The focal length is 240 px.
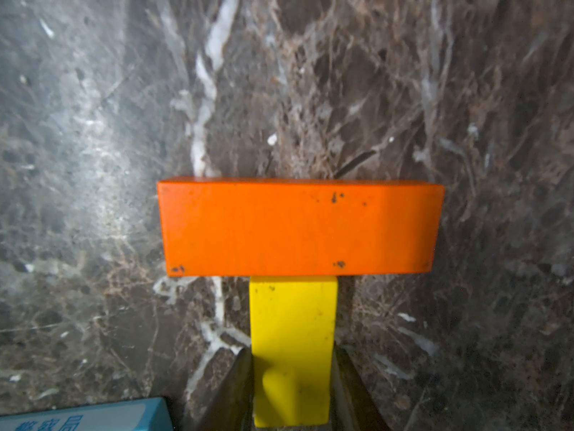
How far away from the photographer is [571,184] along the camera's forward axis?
0.308 feet

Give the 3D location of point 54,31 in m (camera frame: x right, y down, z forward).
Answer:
(-0.068, -0.050, 0.072)

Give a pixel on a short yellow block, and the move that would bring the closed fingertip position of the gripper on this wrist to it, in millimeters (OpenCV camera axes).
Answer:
[293, 317], offset (1, -20, -12)

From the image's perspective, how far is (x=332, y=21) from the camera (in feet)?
0.250

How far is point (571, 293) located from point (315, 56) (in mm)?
145

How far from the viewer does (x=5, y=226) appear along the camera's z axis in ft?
0.277

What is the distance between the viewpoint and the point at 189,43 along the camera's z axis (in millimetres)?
75

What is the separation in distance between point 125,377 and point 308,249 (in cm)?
9.7

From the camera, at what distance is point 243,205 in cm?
7.3

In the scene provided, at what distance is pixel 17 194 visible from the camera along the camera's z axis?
3.24 inches

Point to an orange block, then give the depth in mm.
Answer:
(301, 227), 76 mm

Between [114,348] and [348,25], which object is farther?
[114,348]

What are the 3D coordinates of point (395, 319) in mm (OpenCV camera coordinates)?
(47, 42, 104)

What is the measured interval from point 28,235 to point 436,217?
0.140m

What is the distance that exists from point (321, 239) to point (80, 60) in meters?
0.090

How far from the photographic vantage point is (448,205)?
3.65 inches

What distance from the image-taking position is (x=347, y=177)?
8.8 cm

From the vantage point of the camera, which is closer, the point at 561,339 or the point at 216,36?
the point at 216,36
